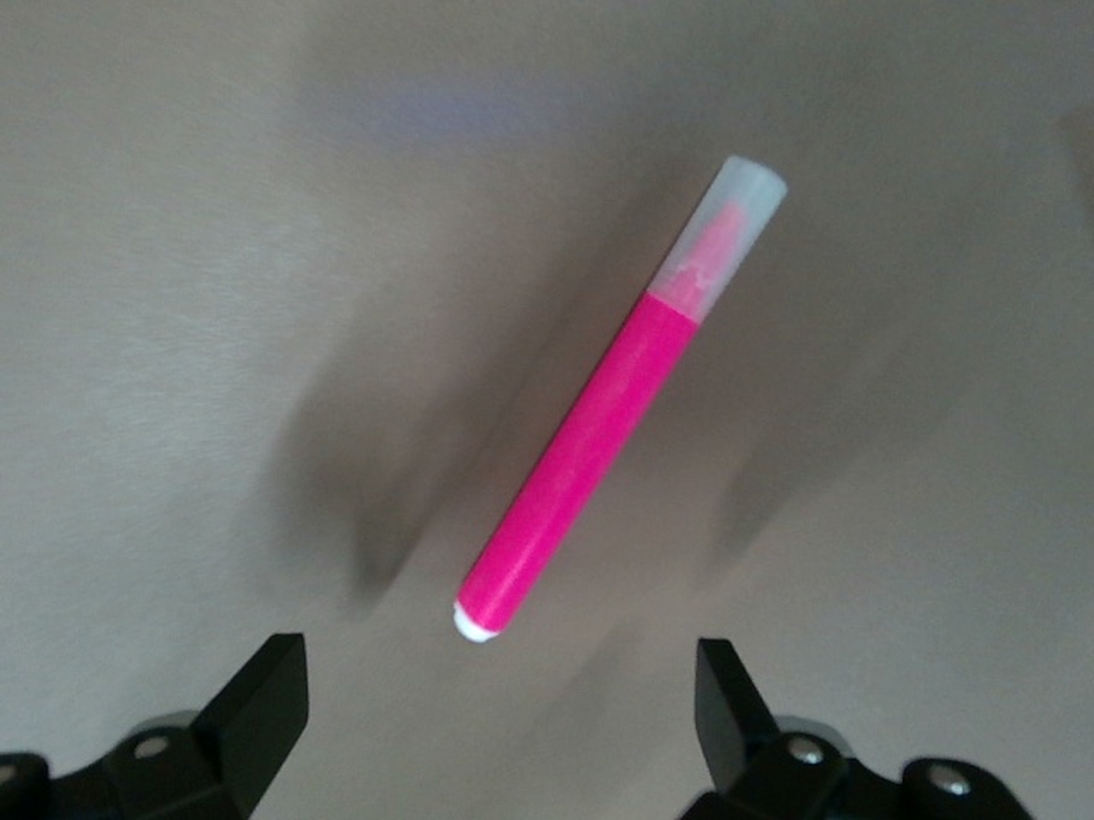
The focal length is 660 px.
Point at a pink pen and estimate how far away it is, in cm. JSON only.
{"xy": [746, 192], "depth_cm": 14.8}
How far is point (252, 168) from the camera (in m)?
0.140
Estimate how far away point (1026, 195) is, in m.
0.162
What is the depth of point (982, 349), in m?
0.174
